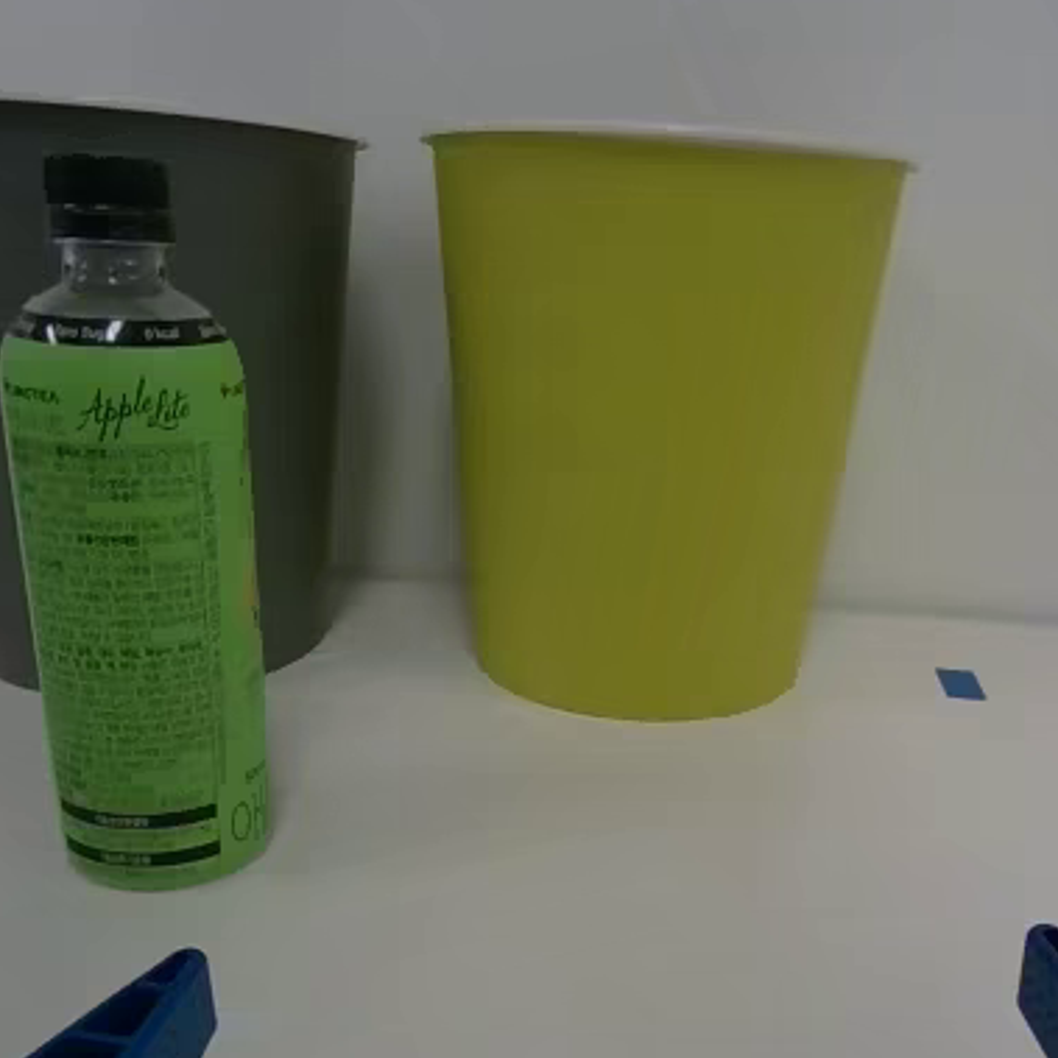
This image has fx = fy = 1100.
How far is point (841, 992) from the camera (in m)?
0.31
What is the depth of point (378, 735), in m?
0.45
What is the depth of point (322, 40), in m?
0.52
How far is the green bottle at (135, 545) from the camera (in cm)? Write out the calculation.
Real span ≈ 20.4 cm
Edges: (103, 157), (164, 888)
Span in the image = sqrt((164 - 103)^2 + (888 - 157)^2) = 734 px
Depth = focal length * real span / span in the image = 1100 * 20.4 / 734 = 30.6 cm
